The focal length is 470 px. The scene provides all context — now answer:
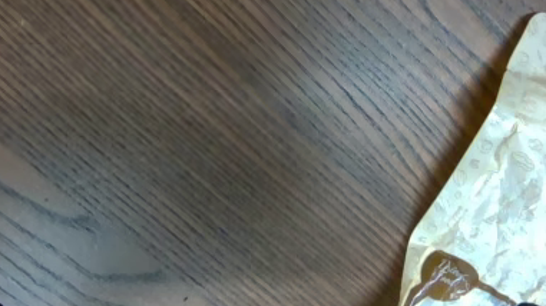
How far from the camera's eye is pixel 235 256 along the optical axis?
0.20 metres

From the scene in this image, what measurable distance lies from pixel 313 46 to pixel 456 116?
6.4 cm

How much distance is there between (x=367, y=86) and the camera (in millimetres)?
185

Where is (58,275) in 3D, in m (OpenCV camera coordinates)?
(-0.092, 0.052, 0.193)

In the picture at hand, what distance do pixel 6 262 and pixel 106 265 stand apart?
1.68 inches

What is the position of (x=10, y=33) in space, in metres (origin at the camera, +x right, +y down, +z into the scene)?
(-0.099, -0.045, 0.171)

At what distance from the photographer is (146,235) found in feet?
0.63

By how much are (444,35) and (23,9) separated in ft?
0.52

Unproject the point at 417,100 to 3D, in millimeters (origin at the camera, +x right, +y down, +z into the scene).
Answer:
(57, -21, 187)

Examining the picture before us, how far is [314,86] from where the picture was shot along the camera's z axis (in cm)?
18.4

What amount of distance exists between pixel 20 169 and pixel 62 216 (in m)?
0.03

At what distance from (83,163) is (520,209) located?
0.560ft

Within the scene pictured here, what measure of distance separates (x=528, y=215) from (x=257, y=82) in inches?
4.51

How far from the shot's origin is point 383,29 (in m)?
0.18

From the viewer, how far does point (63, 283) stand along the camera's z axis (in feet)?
0.64

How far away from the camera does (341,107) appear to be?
0.19 metres

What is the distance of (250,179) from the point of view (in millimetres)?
190

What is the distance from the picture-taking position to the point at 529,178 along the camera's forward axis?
17.6 centimetres
